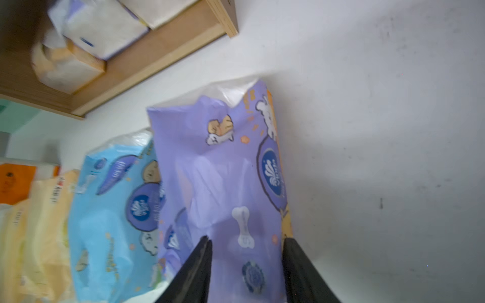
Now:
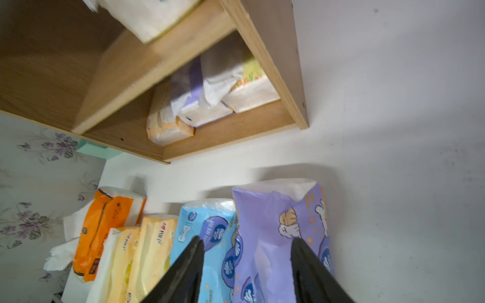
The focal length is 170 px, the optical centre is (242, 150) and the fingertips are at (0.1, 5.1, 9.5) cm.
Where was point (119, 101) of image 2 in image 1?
out of view
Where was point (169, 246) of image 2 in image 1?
[68, 203]
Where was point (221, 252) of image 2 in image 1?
[125, 189]
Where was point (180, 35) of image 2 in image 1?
out of view
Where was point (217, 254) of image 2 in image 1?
[119, 193]
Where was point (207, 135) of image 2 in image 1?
[120, 67]
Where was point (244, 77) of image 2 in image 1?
out of view
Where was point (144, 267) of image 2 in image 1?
[36, 235]
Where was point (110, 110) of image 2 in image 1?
out of view
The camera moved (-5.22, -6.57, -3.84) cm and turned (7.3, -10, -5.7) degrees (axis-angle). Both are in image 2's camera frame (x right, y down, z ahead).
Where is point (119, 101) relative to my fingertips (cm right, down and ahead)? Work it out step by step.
In image 1: out of view, so can't triangulate
Depth by eye ~ 19.5 cm
Right of the camera ~ -14.2 cm
Down from the camera ~ -5.3 cm
From the fingertips = (right, down, depth) - fingertips = (-14.2, -5.3, 19.5) - (0.1, 5.1, 9.5) = (-14.3, -10.4, 10.0) cm
Is that point where the fingertips would close? no
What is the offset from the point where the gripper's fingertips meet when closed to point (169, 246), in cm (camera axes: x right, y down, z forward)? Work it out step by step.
In image 1: (68, 203)
Lens distortion: small
Corrected for the turn = (68, 203) rotated by (-7.3, 10, 5.7) degrees = (110, 203)
Parallax in x = 110 - 169 = -59 px
Pixels from centre = 110 - 242 = -132 px
Depth = (focal length * move right - pixels from centre * move ahead) / parallax = (170 * (-5.22) - (-132) * (-3.84)) / (-59) = (-887.4 - 506.88) / (-59) = -1394.28 / (-59) = 23.6 cm
Right of the camera ~ -10.2 cm
Down from the camera ~ 12.4 cm
From the fingertips = (right, down, depth) - fingertips = (-10.2, 12.4, 23.6) - (0.1, 5.1, 9.5) = (-10.3, 7.3, 14.1) cm
Is that point where the fingertips would close? no
